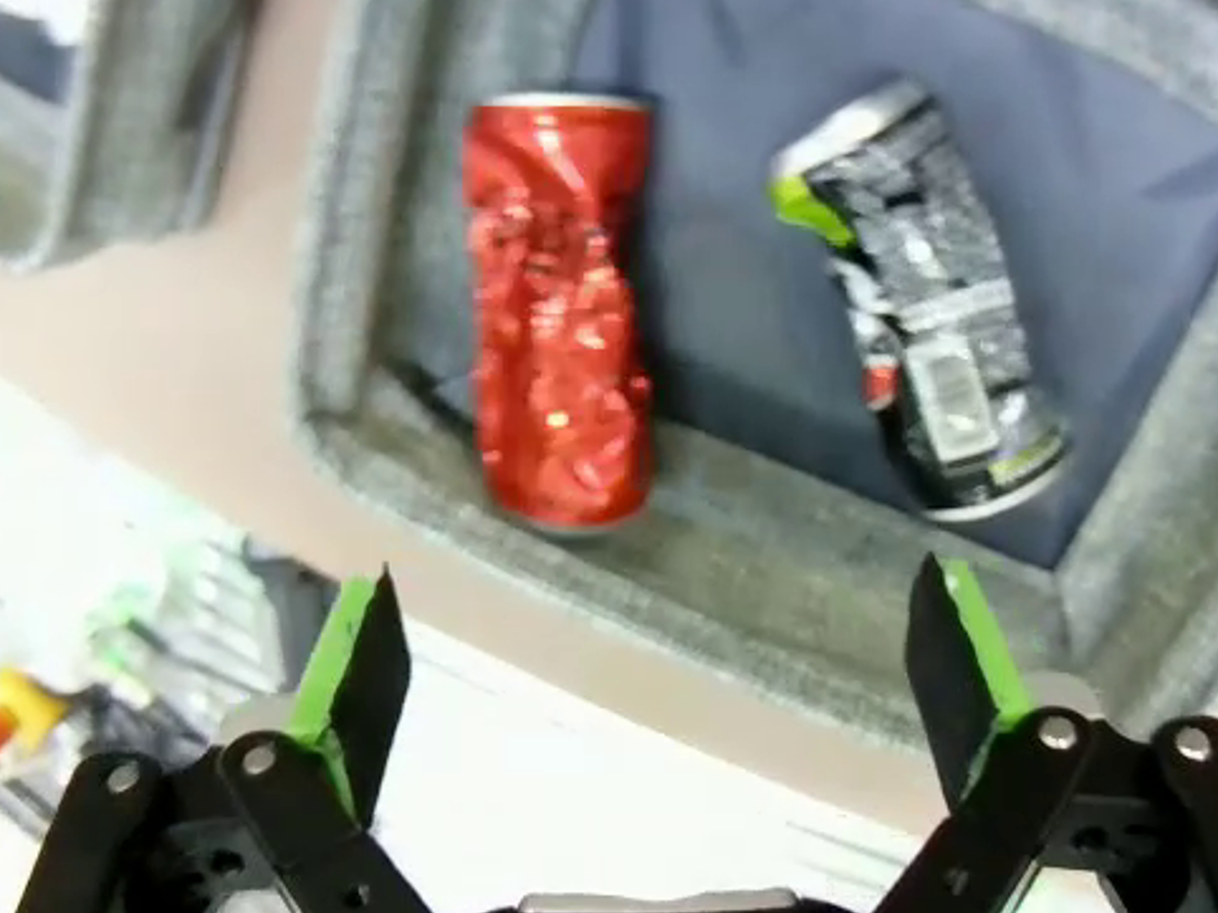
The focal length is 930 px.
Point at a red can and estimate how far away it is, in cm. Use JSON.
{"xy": [562, 312], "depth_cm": 25.5}
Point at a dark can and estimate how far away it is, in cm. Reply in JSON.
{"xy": [926, 312], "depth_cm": 22.9}
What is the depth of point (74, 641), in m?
0.555
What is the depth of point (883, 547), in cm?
29.1
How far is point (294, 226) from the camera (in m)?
0.329
